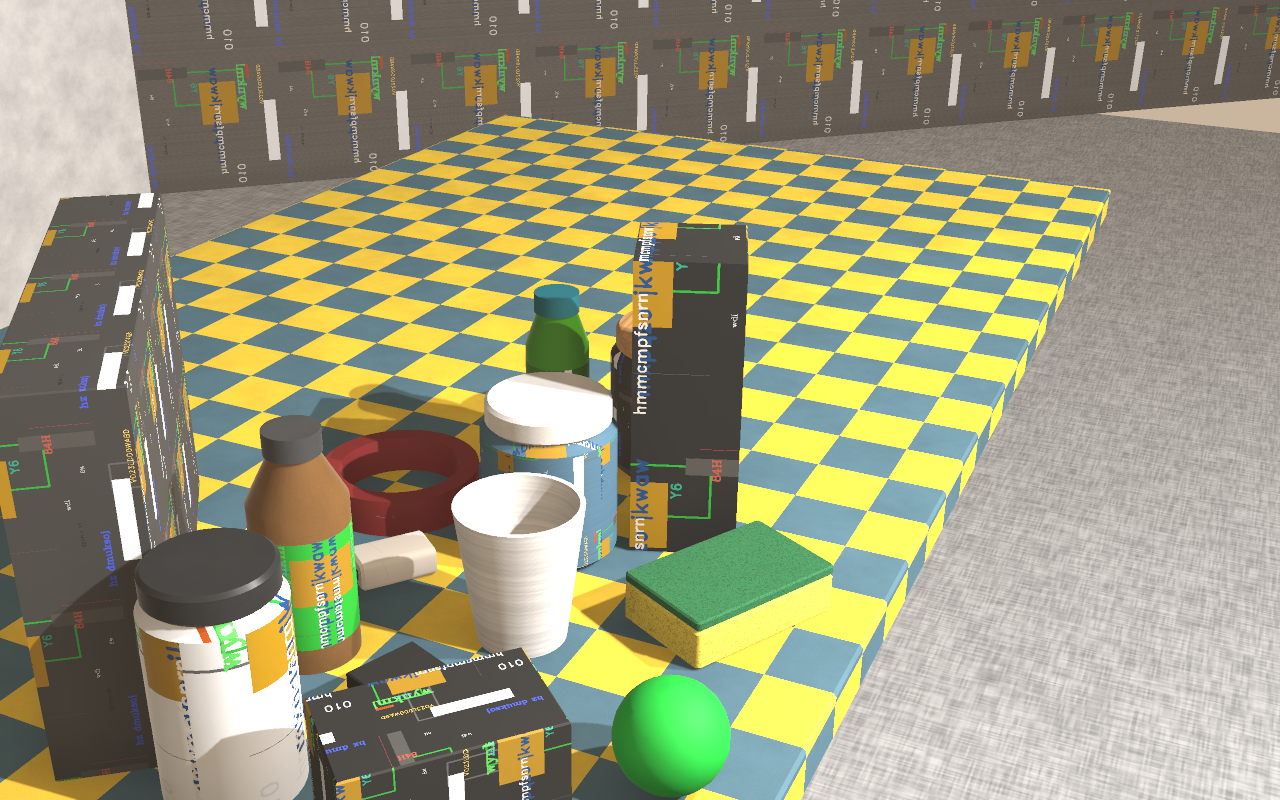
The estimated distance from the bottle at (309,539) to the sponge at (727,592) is 0.22 m.
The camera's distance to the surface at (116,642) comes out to 0.64 m.
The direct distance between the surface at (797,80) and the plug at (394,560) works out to 3.83 m.
